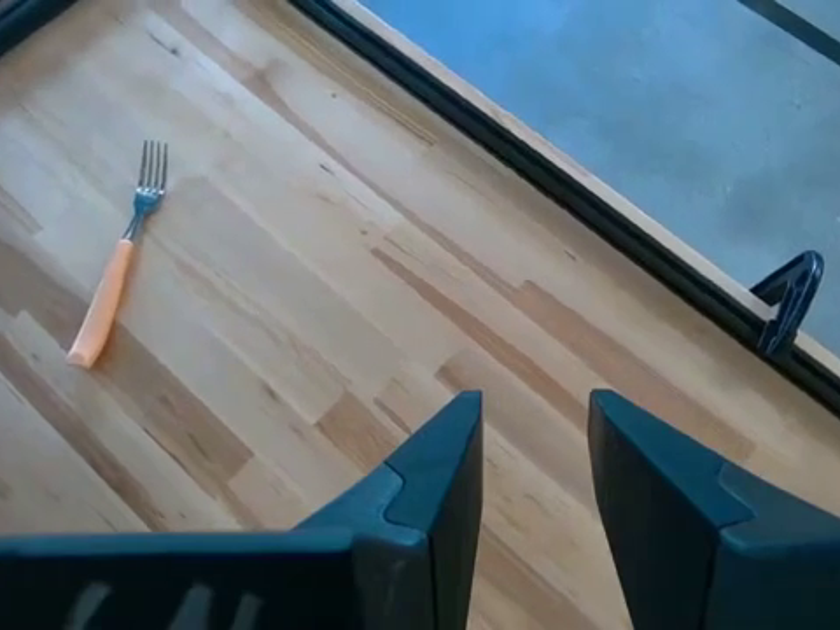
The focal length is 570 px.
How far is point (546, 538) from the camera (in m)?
0.435
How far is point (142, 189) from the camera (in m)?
0.505
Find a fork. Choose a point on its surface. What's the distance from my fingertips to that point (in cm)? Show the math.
Where the fingertips would meet: at (545, 414), depth ≈ 10.9 cm
Fork: at (97, 326), depth ≈ 45.9 cm
Ahead = object depth - fingertip depth = 45.9 - 10.9 = 35.0 cm
Right of the fingertips ≈ -33.0 cm
Down from the fingertips ≈ -1.1 cm
Distance = √(ahead² + right² + down²) = √(35.0² + (-33.0)² + (-1.1)²) = 48.1 cm
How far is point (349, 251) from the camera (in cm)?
49.8
